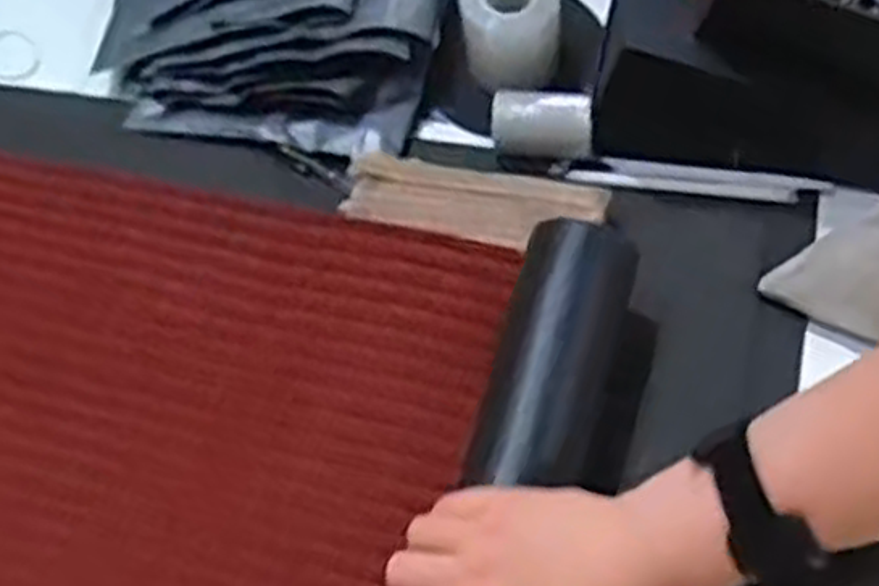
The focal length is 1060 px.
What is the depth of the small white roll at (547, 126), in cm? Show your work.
Opposite edges: (490, 126), (592, 126)
Actual span ≈ 6.8 cm
Apparent span = 592 − 490 = 102 px
Depth = focal length × actual span ÷ apparent span = 1060 × 6.8 ÷ 102 = 70.7 cm
